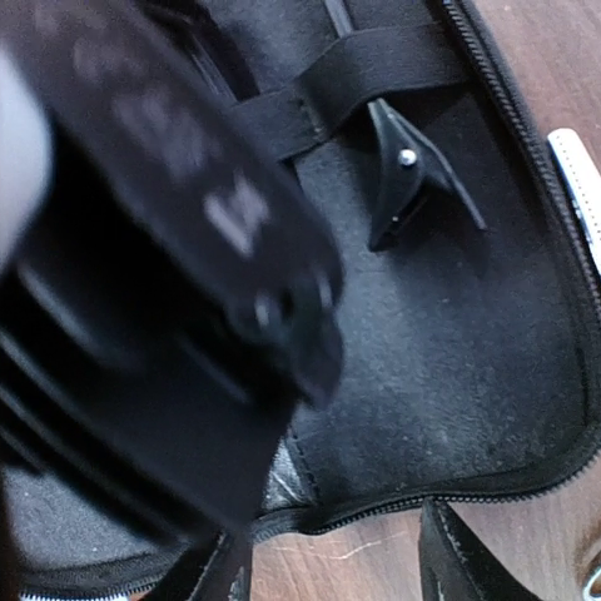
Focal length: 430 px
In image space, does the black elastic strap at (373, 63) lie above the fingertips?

Yes.

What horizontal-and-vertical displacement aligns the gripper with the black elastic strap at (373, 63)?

Right 0.9 centimeters / up 10.1 centimeters.

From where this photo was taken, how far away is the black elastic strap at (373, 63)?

8.7 centimeters.

